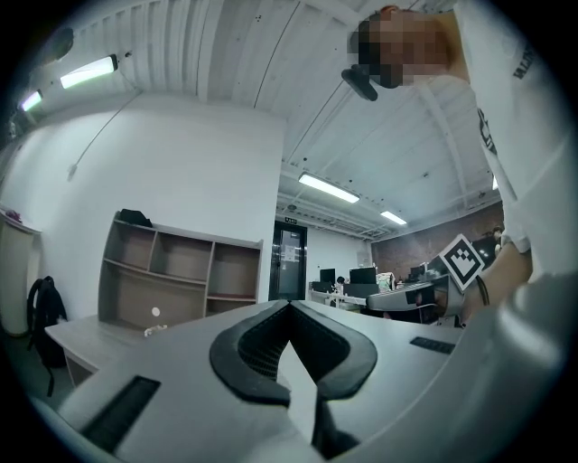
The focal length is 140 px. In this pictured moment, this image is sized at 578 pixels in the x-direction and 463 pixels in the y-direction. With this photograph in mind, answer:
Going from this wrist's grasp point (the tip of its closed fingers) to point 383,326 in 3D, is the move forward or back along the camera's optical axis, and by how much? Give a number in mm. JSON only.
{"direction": "back", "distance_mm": 56}

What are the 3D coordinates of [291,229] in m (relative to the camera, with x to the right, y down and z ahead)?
(0.105, -0.042, 4.193)

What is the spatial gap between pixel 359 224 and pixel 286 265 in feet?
8.326

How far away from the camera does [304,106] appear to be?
1.240m

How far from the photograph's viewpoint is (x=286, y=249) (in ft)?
13.022

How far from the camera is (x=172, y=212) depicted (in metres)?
0.684

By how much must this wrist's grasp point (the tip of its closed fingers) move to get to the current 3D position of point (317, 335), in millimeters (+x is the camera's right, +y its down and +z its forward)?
(10, 11, -39)

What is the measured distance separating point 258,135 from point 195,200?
886 mm

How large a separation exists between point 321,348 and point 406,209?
4.501 metres

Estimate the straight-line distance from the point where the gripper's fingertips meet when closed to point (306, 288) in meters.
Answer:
3.956

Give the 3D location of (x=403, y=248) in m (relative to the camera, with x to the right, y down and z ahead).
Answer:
(4.016, 0.616, 3.870)

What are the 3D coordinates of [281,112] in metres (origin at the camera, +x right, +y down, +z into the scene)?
(-0.079, -1.428, 1.334)

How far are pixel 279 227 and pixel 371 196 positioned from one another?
8.605ft

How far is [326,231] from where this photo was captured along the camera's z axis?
446.0 cm

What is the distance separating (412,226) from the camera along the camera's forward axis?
3.628 metres

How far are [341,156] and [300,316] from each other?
2.345 meters

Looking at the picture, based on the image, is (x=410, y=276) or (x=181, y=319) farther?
(x=410, y=276)

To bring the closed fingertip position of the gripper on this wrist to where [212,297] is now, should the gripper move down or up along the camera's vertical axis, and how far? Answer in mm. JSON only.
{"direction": "down", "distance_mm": 274}

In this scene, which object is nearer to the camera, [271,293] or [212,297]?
[212,297]

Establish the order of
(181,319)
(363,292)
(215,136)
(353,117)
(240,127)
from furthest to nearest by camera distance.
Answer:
1. (363,292)
2. (353,117)
3. (240,127)
4. (215,136)
5. (181,319)

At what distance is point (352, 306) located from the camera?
8.104 ft

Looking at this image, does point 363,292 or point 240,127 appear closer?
point 240,127

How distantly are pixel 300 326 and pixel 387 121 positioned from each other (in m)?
2.216

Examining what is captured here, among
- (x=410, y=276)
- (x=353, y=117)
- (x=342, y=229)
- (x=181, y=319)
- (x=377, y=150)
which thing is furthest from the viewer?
(x=342, y=229)

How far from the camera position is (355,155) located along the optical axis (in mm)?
1822

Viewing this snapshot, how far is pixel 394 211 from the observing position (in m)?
3.252

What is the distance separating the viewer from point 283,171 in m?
2.065
